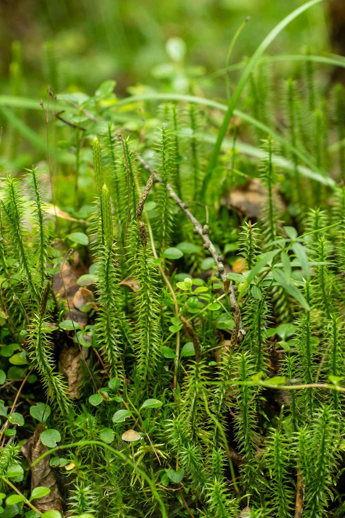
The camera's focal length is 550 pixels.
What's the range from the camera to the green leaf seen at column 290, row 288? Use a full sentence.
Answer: The distance from the camera to the green leaf seen at column 290, row 288 is 23 cm.
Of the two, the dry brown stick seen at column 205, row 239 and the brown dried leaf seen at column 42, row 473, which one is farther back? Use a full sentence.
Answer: Seen from the camera, of the dry brown stick seen at column 205, row 239 and the brown dried leaf seen at column 42, row 473 the further one is the dry brown stick.
